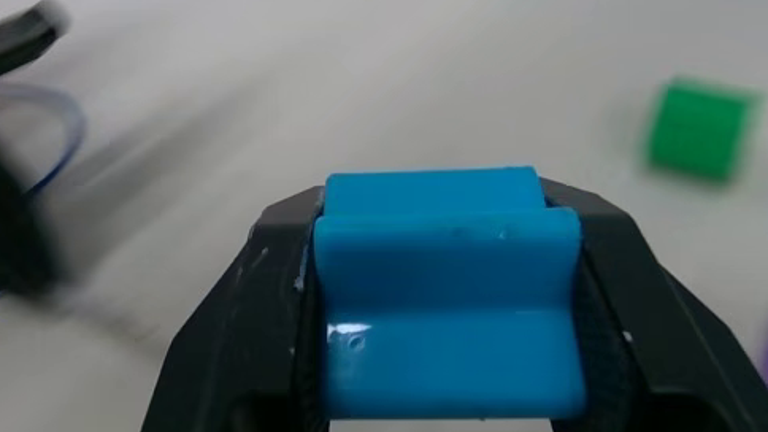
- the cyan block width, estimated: 3cm
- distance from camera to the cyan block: 7cm
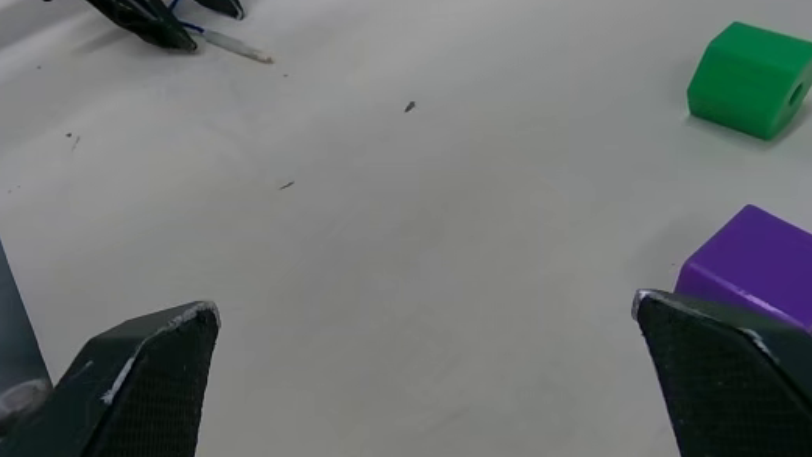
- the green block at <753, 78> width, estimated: 3cm
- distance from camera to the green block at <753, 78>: 19cm
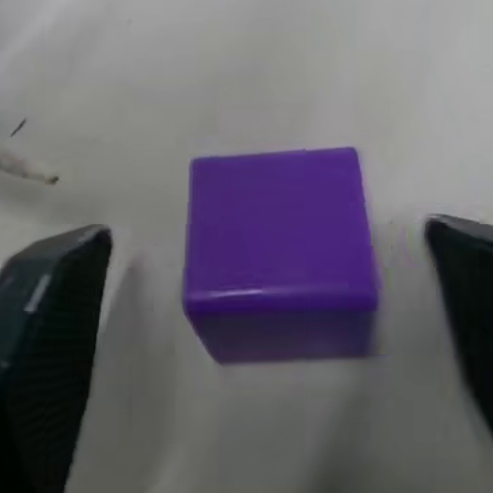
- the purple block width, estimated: 3cm
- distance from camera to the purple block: 8cm
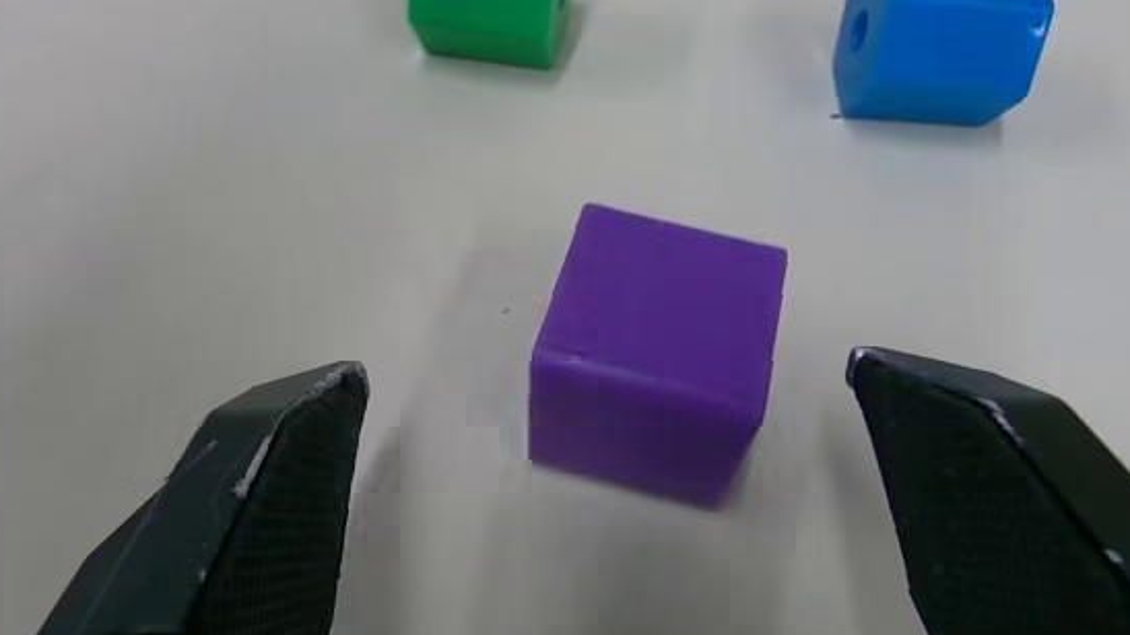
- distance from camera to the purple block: 10cm
